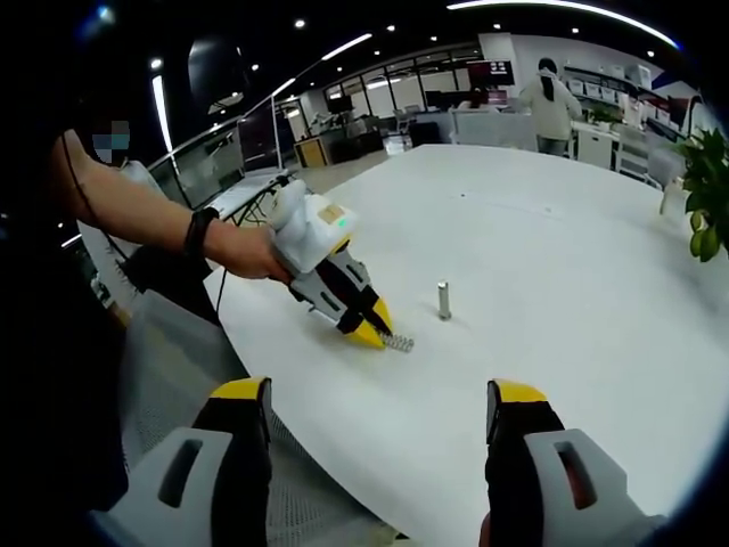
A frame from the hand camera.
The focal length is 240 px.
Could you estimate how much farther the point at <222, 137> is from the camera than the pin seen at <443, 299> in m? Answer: 4.226 metres
